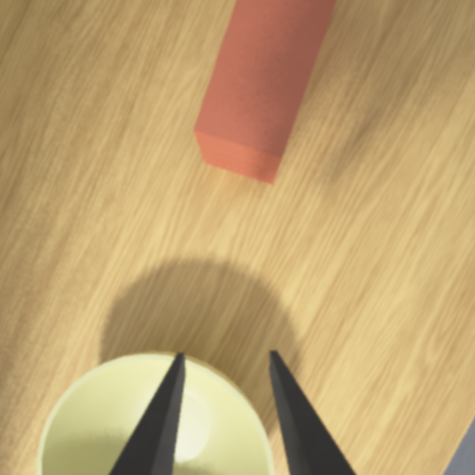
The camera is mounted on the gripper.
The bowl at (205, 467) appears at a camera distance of 9.4 inches.
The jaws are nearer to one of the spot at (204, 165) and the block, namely the spot at (204, 165).
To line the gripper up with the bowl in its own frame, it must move 5.2 inches down.
